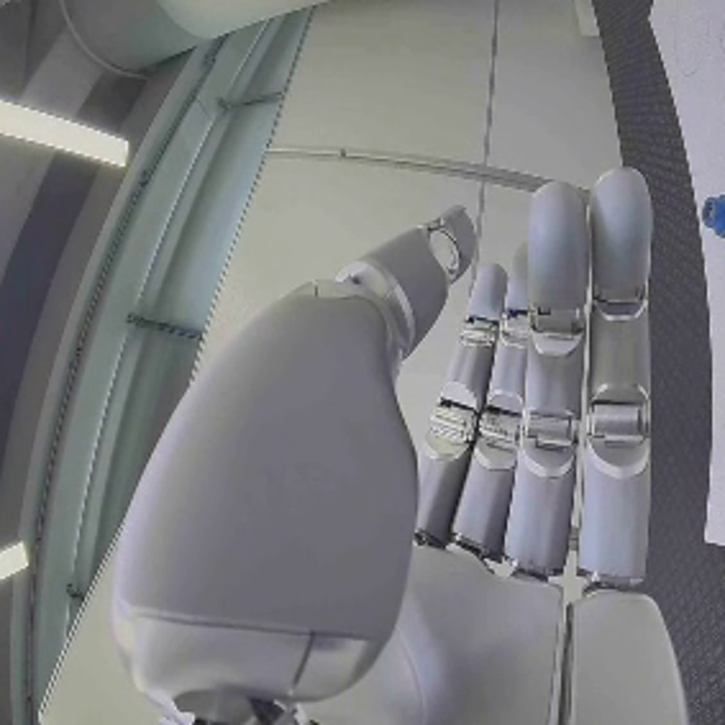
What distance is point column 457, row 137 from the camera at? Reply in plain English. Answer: From where the picture was taken, point column 457, row 137 is about 1.152 metres away.
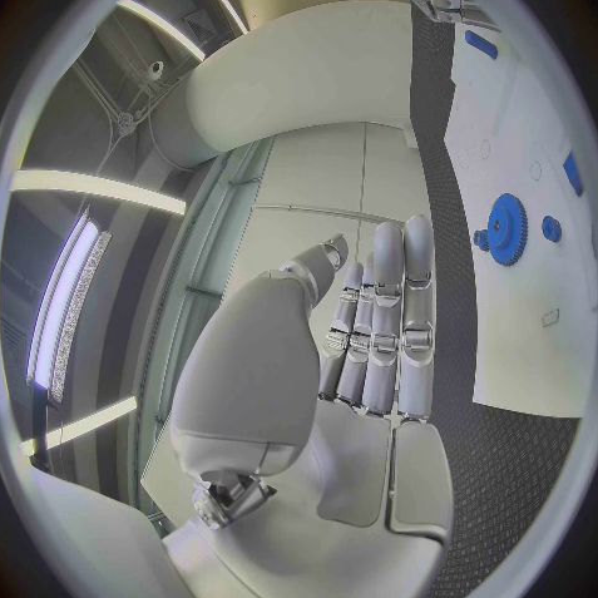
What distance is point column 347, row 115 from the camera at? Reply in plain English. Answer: From where the picture was taken, point column 347, row 115 is about 1.077 metres away.
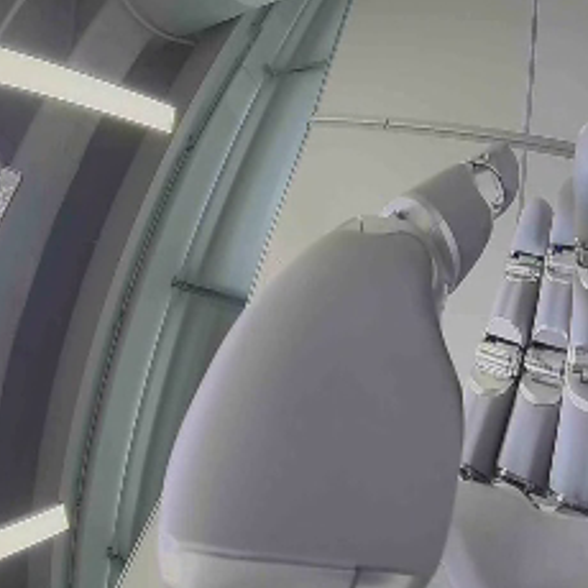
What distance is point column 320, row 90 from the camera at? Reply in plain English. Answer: From where the picture was taken, point column 320, row 90 is about 1.518 metres away.
